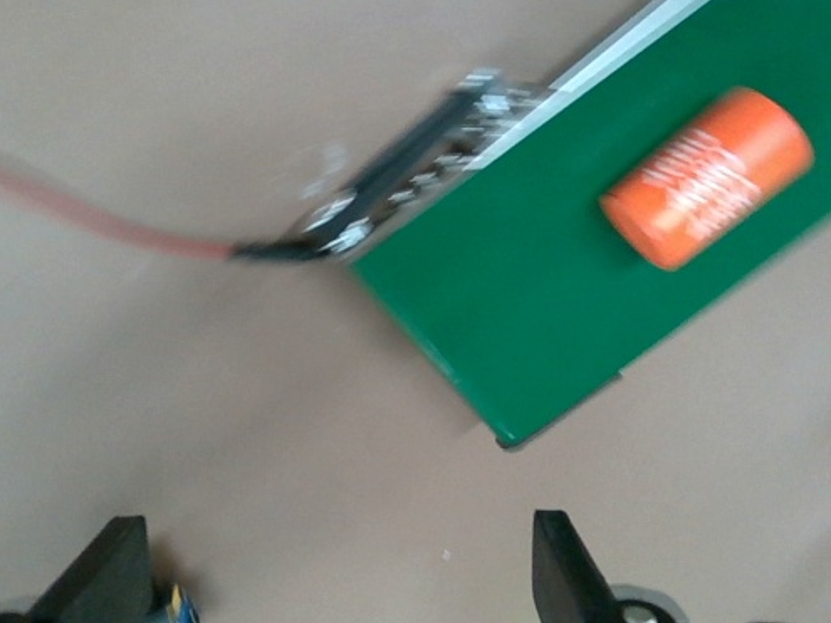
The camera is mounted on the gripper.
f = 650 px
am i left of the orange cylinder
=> Yes
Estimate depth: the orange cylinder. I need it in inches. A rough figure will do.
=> 12 inches
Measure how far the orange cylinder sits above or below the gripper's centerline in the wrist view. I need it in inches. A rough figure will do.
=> Up 4 inches
